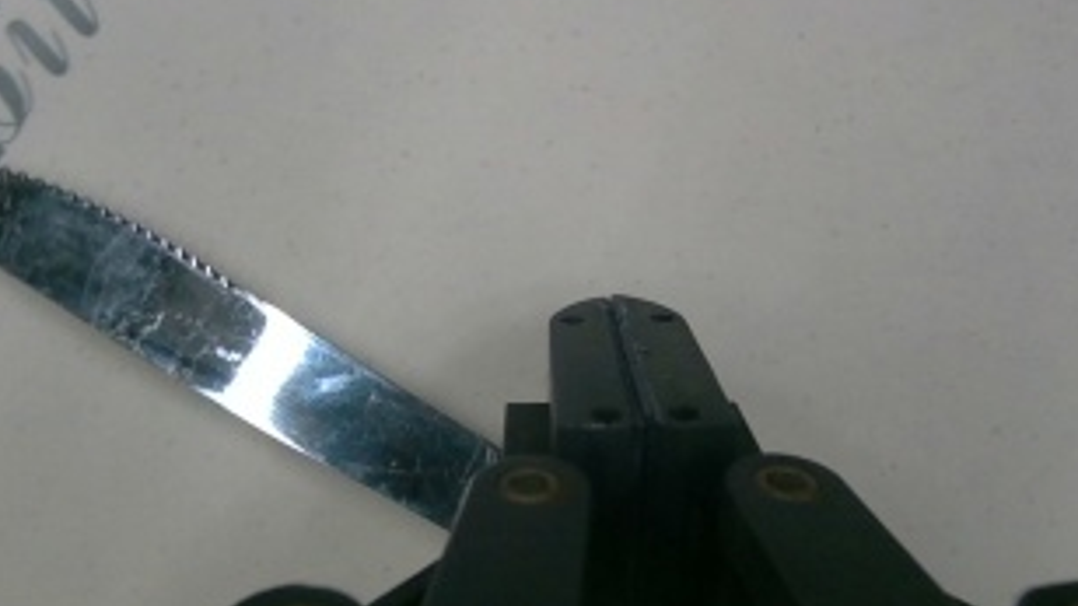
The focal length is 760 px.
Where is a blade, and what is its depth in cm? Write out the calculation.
Position in the image: (113, 271)
Endpoints: (141, 353), (199, 262)
Apparent size = √((199 - 141)² + (353 - 262)²) = 108 px
Actual size ≈ 1.5 cm
Distance = focal length × actual size / apparent size = 760 × 1.5 / 108 = 10.6 cm
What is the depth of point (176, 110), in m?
0.12
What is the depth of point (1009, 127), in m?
0.13
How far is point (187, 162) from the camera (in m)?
0.11
